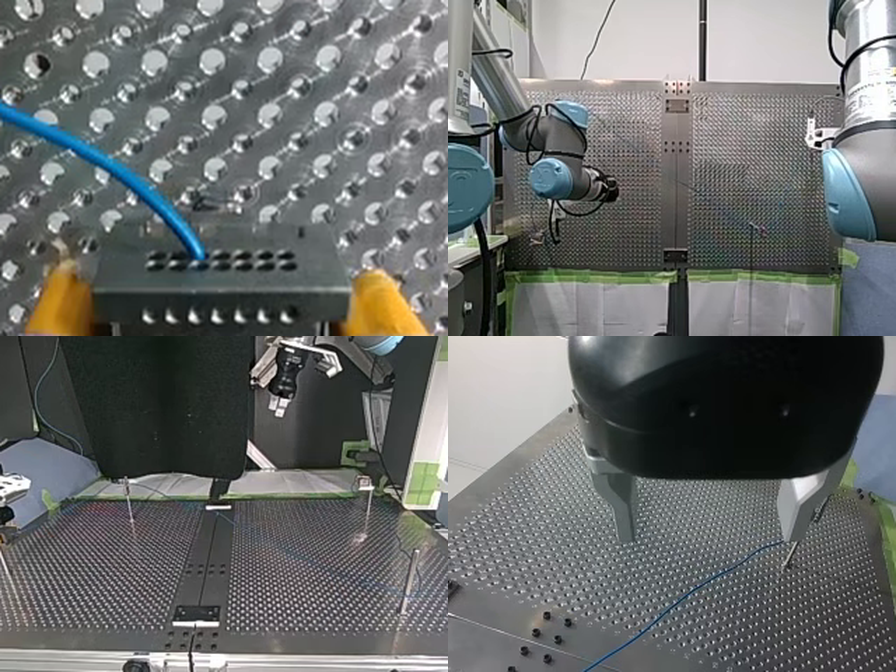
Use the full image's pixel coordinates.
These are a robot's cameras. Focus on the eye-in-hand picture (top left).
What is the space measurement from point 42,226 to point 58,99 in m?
0.051

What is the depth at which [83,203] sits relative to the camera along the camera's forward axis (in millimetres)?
258

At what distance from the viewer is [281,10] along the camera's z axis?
233 mm

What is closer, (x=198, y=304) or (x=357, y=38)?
(x=198, y=304)

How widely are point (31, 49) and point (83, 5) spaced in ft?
0.079

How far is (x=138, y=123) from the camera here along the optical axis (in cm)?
24.7

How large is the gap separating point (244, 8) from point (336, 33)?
0.032m

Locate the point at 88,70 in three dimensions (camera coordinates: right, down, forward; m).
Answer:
(-0.047, -0.034, 0.239)

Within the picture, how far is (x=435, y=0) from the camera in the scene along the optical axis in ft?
0.766

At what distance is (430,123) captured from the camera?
24.9 centimetres

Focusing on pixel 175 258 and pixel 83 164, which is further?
pixel 83 164

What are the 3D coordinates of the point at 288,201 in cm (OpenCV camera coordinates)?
(2.4, 1.3, 25.9)

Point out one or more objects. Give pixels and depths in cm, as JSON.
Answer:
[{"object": "black connector", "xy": [217, 291], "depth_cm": 11.8}]

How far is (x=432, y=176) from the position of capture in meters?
0.257

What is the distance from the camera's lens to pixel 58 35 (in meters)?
0.235

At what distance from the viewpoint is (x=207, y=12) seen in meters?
0.232

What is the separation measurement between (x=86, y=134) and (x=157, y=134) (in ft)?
0.084

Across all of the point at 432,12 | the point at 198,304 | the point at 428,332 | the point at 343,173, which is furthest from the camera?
the point at 428,332
